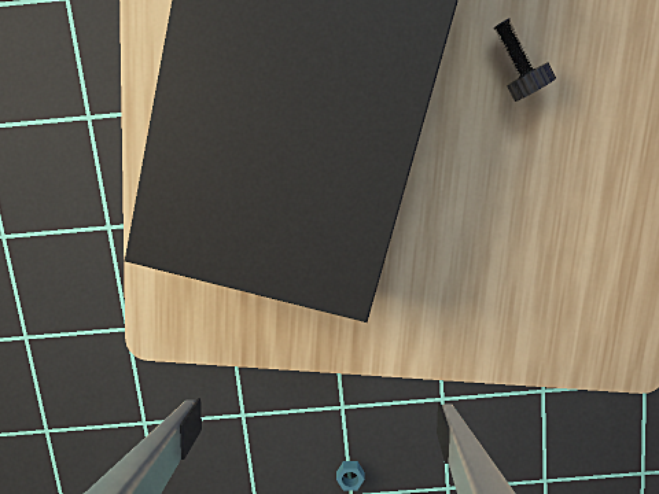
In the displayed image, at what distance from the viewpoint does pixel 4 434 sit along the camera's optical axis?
0.910 feet

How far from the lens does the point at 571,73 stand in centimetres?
22.6

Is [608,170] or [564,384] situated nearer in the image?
[608,170]

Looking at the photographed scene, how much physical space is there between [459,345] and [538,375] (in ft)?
0.15

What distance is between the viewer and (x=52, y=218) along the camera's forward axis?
254 mm

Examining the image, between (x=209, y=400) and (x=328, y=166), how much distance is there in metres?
0.15

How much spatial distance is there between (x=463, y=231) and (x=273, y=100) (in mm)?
111

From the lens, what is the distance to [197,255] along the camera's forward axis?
0.667ft

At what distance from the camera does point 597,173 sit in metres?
0.23

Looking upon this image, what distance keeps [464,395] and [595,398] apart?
6.8 centimetres

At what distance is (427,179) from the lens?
23.8 centimetres

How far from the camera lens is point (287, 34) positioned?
186 mm

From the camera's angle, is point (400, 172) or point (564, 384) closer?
point (400, 172)

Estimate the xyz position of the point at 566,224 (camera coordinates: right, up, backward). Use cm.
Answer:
(11.5, 1.1, -23.9)

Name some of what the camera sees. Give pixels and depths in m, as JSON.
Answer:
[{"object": "nut", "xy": [350, 482], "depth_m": 0.269}, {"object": "bolt", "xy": [523, 67], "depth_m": 0.215}, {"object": "box", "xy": [286, 144], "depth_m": 0.193}]

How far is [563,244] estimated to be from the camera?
0.789 feet

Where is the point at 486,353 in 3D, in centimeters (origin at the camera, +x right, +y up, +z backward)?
(8.0, -5.4, -25.3)
